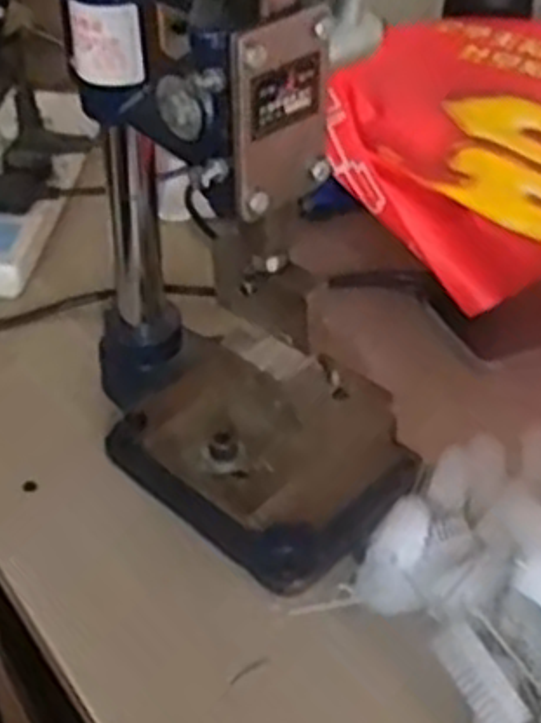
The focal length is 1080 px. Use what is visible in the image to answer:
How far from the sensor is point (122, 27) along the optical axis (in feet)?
1.640

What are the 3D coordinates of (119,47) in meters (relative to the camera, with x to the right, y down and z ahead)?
(-0.072, -0.149, 0.502)

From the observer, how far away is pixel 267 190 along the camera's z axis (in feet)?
1.539

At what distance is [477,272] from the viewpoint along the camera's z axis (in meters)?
0.663

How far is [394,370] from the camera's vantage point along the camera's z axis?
0.724m

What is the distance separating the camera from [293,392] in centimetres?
57.1

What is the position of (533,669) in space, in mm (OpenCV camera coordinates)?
(116, 134, 501)

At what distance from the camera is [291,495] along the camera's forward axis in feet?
1.836

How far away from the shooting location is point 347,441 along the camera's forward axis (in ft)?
1.942

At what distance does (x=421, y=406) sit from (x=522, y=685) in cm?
24.0

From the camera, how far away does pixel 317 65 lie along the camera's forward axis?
0.450 m

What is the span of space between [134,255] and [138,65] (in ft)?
0.446

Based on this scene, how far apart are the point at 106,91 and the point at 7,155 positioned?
11.52 inches

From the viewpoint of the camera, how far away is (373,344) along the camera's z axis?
2.401 ft

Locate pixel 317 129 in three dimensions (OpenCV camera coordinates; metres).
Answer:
(0.021, -0.103, 0.471)
